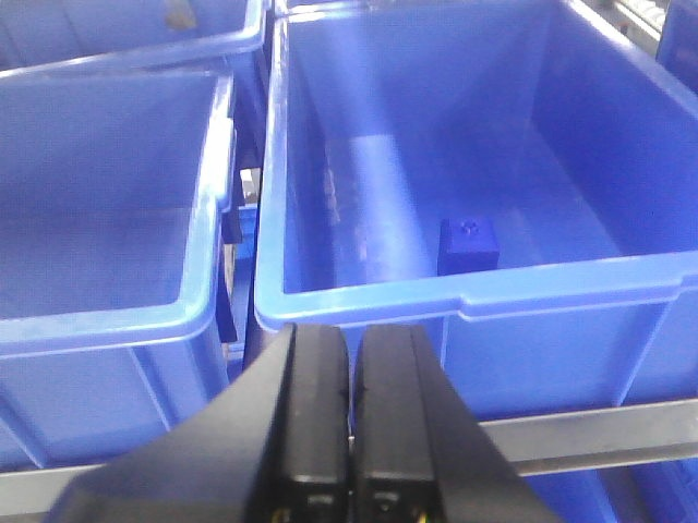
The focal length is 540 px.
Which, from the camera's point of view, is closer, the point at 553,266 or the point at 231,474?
the point at 231,474

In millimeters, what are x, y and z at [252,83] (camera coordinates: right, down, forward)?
(-93, -166, 580)

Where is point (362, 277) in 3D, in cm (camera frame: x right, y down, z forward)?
(2.4, 4.0, 54.7)

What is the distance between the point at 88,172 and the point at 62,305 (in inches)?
6.17

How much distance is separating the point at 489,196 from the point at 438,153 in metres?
0.110

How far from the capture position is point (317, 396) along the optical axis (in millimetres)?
93

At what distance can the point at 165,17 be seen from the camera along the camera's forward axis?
80.3 centimetres

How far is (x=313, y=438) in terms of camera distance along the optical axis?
0.274 ft

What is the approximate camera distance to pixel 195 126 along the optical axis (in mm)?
587

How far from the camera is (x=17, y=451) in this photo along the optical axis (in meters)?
0.383

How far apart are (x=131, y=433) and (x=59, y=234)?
1.068 ft

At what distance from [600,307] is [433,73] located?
462 millimetres

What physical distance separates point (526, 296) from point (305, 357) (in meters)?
0.223

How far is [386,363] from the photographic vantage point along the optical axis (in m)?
0.100

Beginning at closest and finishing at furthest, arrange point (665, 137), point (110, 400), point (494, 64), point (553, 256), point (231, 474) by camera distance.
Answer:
point (231, 474)
point (110, 400)
point (665, 137)
point (553, 256)
point (494, 64)

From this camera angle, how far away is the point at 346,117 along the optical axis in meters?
0.722

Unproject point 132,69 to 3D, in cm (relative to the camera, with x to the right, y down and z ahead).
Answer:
(-21.2, -17.4, 55.6)

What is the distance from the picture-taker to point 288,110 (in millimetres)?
489

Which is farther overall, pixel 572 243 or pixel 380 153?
pixel 380 153

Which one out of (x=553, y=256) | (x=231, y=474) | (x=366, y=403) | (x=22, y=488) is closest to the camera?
(x=231, y=474)

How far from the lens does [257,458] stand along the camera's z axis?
2.67 inches

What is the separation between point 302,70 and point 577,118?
1.078ft

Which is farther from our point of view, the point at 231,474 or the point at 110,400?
the point at 110,400
